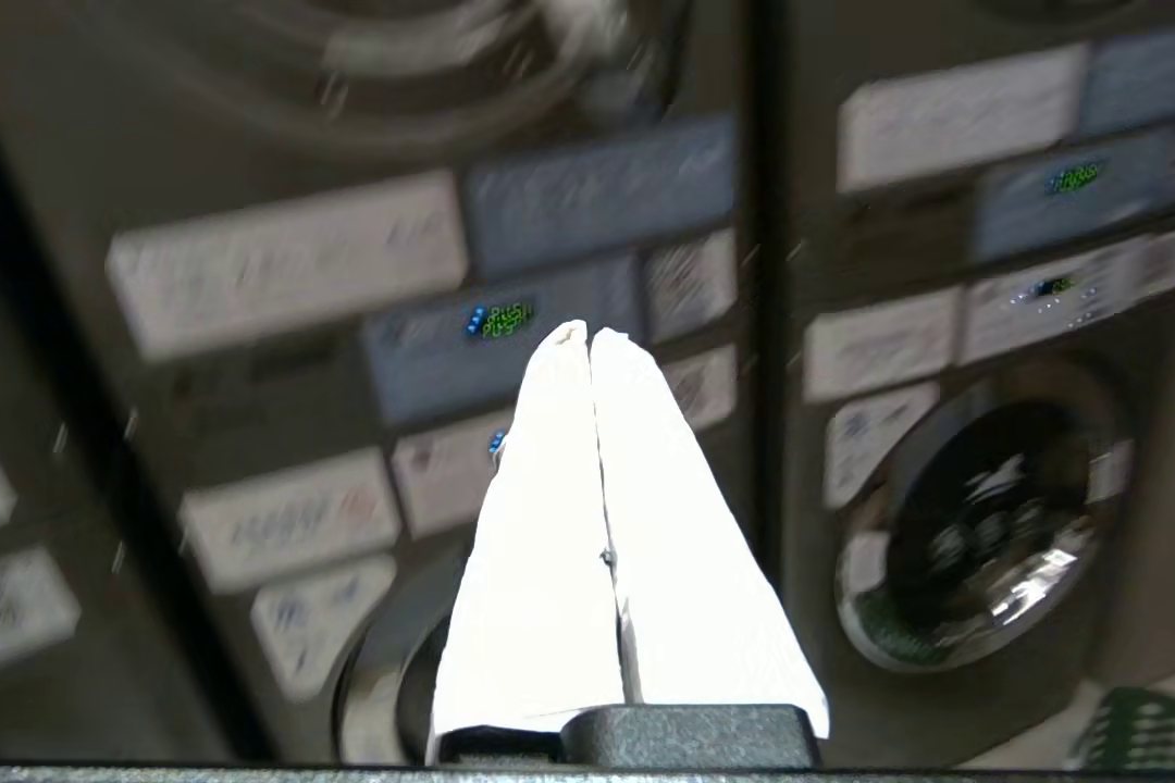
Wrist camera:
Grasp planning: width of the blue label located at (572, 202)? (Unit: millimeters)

About 97 millimeters across.

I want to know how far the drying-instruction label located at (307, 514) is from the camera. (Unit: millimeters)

About 707 millimeters from the camera.

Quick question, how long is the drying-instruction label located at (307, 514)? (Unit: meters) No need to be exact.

It's about 0.20 meters long.

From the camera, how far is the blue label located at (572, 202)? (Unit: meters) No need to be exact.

That's 0.67 meters.

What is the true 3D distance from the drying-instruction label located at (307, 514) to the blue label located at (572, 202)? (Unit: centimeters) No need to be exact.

Close to 40 centimeters.

